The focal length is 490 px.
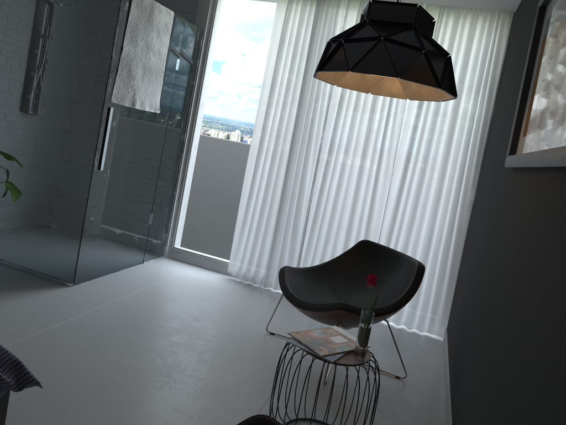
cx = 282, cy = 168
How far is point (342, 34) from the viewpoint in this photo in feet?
6.59

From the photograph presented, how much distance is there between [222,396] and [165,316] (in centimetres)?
96

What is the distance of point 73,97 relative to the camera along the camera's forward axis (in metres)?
3.39

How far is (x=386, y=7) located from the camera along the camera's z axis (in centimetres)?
193

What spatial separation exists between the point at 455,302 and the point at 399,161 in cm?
111

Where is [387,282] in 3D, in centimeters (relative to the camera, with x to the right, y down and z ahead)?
(68, 74, 319)

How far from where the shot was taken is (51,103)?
345 cm

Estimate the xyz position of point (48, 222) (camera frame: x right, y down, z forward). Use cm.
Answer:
(-166, 38, 346)

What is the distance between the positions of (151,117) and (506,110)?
257 cm

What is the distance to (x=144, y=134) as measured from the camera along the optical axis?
3.84 meters

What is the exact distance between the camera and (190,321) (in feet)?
10.4

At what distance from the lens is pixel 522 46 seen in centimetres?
268

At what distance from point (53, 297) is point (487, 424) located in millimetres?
2661

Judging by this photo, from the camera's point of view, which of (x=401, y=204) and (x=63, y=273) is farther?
(x=401, y=204)

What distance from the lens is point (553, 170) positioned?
1357 mm

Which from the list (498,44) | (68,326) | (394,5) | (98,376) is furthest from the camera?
(498,44)

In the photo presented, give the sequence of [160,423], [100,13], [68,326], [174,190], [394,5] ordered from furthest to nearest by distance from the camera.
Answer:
[174,190] > [100,13] > [68,326] > [160,423] > [394,5]

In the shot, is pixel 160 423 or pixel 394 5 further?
pixel 160 423

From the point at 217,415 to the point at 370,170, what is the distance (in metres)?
2.24

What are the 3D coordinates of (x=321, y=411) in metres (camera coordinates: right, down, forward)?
(0.19, 1.19, 2.40)

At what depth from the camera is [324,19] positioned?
399 cm

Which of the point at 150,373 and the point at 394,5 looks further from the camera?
the point at 150,373

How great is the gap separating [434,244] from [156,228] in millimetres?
2346
